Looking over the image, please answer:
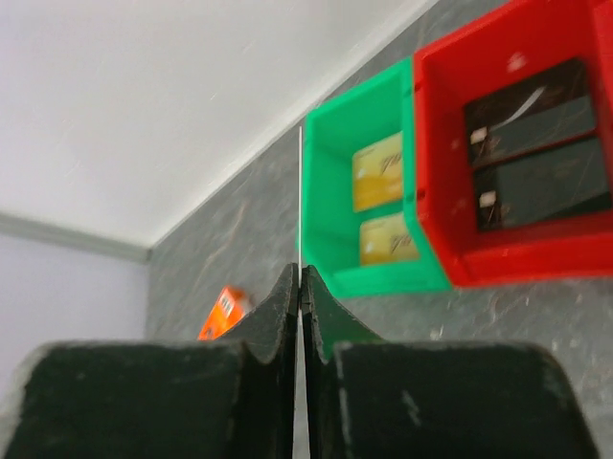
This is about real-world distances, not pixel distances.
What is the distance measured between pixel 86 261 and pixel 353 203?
64.9 cm

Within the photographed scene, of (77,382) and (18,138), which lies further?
(18,138)

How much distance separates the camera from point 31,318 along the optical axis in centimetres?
66.9

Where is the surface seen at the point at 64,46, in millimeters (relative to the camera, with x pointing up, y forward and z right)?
(220, 442, -286)

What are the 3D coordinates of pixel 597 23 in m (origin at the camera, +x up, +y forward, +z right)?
(0.114, 0.205, 0.161)

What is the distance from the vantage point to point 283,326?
8.7 cm

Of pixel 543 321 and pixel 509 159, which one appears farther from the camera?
pixel 509 159

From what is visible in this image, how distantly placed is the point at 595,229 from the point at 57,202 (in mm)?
785

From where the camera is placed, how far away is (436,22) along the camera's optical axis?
15.69 inches

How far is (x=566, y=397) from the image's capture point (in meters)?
0.031

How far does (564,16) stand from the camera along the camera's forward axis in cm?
24.7

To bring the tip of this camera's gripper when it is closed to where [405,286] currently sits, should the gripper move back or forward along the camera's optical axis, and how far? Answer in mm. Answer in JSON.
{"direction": "forward", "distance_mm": 147}

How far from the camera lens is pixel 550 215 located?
0.844 ft

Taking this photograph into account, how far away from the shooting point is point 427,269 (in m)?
0.275

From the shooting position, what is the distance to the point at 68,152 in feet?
1.921

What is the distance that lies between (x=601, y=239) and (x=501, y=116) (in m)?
0.136

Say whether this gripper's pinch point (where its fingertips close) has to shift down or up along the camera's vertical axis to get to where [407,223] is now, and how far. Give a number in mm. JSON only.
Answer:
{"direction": "up", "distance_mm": 23}

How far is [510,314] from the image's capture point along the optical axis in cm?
26.7

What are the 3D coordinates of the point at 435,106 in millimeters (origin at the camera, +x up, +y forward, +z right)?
(95, 285, 100)

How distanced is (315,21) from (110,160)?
0.392 m

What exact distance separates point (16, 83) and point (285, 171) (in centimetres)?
36.2

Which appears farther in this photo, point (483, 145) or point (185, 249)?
point (185, 249)

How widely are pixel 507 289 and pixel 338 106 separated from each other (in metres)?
0.213

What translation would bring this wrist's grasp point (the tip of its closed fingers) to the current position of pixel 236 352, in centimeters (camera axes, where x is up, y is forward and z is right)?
(0.6, -11.5, -0.4)

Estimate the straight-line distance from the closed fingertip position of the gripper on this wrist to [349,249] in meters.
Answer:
0.224

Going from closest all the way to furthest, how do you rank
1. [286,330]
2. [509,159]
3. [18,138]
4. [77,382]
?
1. [77,382]
2. [286,330]
3. [509,159]
4. [18,138]

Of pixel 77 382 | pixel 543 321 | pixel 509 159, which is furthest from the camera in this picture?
pixel 509 159
